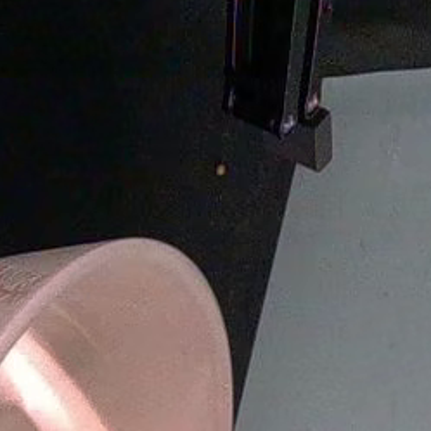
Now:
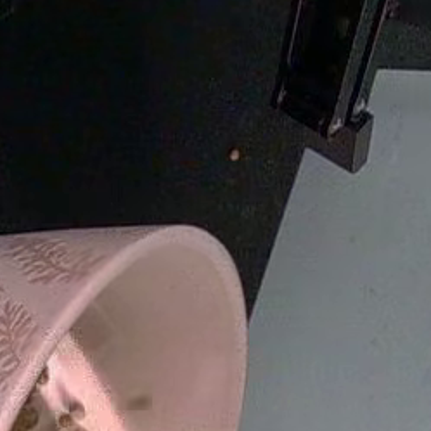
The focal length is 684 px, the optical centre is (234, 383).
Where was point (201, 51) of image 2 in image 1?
[173, 69]
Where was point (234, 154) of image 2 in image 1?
[220, 169]
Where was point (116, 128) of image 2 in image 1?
[90, 153]
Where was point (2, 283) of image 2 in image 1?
out of view
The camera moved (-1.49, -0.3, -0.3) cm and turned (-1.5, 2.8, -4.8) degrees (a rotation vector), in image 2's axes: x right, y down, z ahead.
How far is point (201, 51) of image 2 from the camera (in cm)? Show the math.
Same point in image 1: (173, 69)
Lens distortion: small
Without the rotation = (173, 69) rotated by (1.5, -2.8, 4.8) degrees = (166, 40)
Parallax in x = 166 − 201 = -35 px
Pixels from centre = 166 − 234 = -68 px
Depth = (focal length × move right − pixels from centre × move ahead) / parallax = (684 × (-1.49) − (-68) × (-0.3)) / (-35) = (-1019.16 − 20.4) / (-35) = -1039.56 / (-35) = 29.7 cm
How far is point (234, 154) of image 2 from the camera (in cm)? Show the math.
Same point in image 1: (220, 169)
Lens distortion: small
Without the rotation = (220, 169) rotated by (1.5, -2.8, 4.8) degrees = (205, 147)
Parallax in x = 205 − 234 = -29 px
Pixels from centre = 205 − 234 = -29 px
Depth = (focal length × move right − pixels from centre × move ahead) / parallax = (684 × (-1.49) − (-29) × (-0.3)) / (-29) = (-1019.16 − 8.7) / (-29) = -1027.86 / (-29) = 35.4 cm
